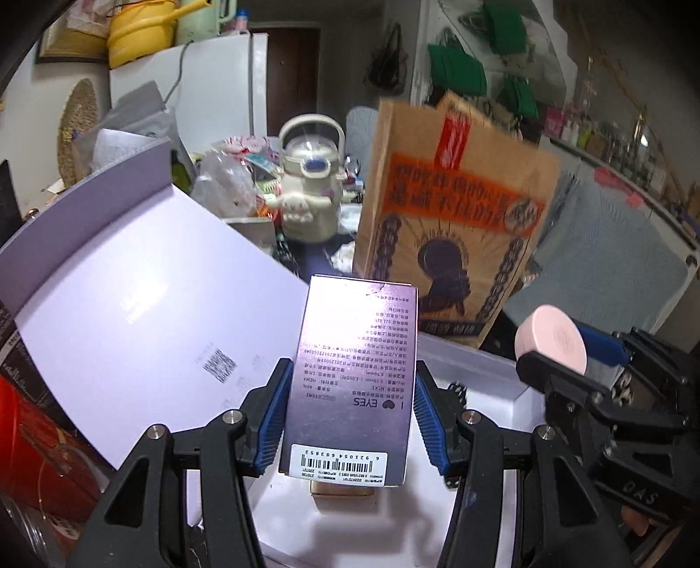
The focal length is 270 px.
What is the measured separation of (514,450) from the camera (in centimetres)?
6.2

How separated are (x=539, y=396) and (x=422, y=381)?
0.599ft

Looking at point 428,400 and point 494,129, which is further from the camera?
point 494,129

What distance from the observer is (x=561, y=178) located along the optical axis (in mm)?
1021

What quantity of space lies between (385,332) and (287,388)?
47 millimetres

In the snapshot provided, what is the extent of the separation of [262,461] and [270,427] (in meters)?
0.014

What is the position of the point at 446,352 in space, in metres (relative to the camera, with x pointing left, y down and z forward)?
(-0.090, 0.052, 0.233)

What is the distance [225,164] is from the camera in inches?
11.68

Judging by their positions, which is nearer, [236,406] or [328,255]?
[236,406]

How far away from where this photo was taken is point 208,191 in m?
0.286

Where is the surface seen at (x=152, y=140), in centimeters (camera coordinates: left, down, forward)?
(28.7, -22.8, 26.4)

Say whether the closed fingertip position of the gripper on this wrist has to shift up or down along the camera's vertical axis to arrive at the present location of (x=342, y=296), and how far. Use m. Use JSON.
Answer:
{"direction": "up", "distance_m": 0.034}

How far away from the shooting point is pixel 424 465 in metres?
0.194

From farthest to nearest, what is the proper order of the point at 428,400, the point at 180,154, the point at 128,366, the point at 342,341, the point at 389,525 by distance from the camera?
the point at 180,154 → the point at 389,525 → the point at 128,366 → the point at 342,341 → the point at 428,400

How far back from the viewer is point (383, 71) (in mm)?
1464

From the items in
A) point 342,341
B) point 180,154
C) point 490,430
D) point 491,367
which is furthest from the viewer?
point 180,154

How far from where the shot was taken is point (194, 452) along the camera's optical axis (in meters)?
0.063

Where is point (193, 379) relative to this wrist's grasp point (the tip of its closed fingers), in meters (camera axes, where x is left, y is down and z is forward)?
(0.106, 0.023, 0.026)

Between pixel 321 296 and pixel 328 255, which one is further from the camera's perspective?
pixel 328 255

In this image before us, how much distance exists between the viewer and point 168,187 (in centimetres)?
22.2

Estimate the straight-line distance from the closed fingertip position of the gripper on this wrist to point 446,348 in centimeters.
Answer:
13.6

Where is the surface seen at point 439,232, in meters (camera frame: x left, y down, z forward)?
(-0.071, -0.050, 0.198)

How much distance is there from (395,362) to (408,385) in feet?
0.035

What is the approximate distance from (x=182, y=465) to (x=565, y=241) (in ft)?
2.880

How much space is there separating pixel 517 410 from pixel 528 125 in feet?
8.470

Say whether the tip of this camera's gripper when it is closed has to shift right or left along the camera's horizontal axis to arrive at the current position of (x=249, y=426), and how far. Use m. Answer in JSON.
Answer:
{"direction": "left", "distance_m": 0.031}

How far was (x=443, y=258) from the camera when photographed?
0.213m
